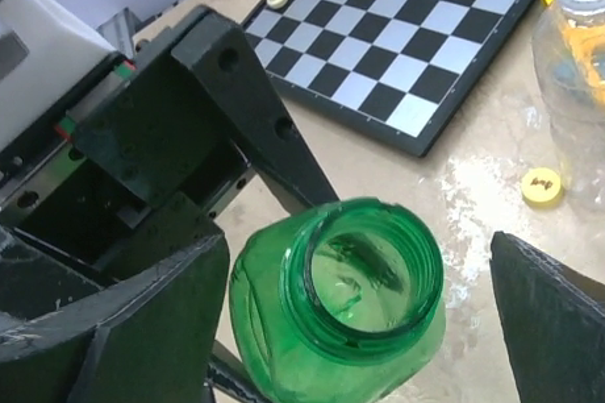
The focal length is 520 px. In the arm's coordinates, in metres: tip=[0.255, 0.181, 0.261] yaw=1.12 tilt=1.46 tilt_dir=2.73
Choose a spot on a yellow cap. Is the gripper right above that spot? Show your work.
Yellow cap: pixel (542, 188)
Where the gripper would land: (499, 399)
Error right in the picture ≈ 0.055 m
Error up in the picture ≈ 0.141 m
Picture right, in the arm's axes = (cos(yaw), sin(yaw)) = (cos(1.12), sin(1.12)) = (0.436, 0.900)
Picture up, in the arm's axes = (-sin(yaw), cos(yaw)) = (-0.900, 0.436)
Move = error right * picture right + error up * picture up = 0.055 * (0.436, 0.900) + 0.141 * (-0.900, 0.436) = (-0.103, 0.111) m
Goal = tip + move = (0.255, 0.181) + (-0.103, 0.111) = (0.152, 0.292) m
Length of the move = sqrt((-0.103)^2 + 0.111^2) = 0.151 m
Lined up (within 0.02 m)? 0.151 >= 0.02, so no
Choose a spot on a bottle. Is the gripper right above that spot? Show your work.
Bottle: pixel (595, 37)
Where the gripper would land: (499, 399)
Error right in the picture ≈ 0.092 m
Error up in the picture ≈ 0.120 m
Picture right, in the arm's axes = (cos(yaw), sin(yaw)) = (cos(1.12), sin(1.12)) = (0.436, 0.900)
Picture up, in the arm's axes = (-sin(yaw), cos(yaw)) = (-0.900, 0.436)
Move = error right * picture right + error up * picture up = 0.092 * (0.436, 0.900) + 0.120 * (-0.900, 0.436) = (-0.068, 0.135) m
Goal = tip + move = (0.255, 0.181) + (-0.068, 0.135) = (0.187, 0.316) m
Length of the move = sqrt((-0.068)^2 + 0.135^2) = 0.151 m
Lined up (within 0.02 m)? 0.151 >= 0.02, so no
